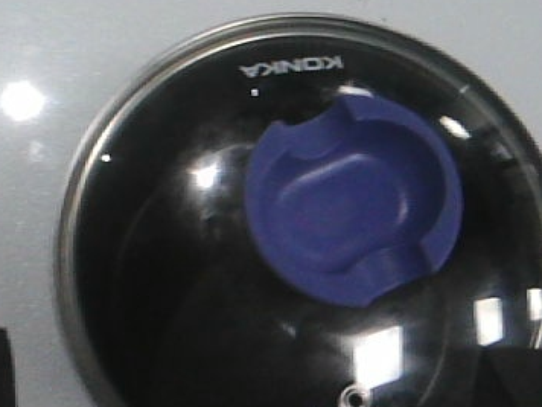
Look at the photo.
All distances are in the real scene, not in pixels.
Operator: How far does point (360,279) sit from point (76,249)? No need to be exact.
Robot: 97 mm.
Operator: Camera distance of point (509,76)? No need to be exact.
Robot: 385 mm.
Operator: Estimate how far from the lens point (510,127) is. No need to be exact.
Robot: 273 mm.
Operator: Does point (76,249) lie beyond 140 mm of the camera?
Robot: Yep.
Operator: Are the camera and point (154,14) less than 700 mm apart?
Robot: Yep.
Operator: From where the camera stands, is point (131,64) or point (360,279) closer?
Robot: Point (360,279).
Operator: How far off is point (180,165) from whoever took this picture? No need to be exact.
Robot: 252 mm.
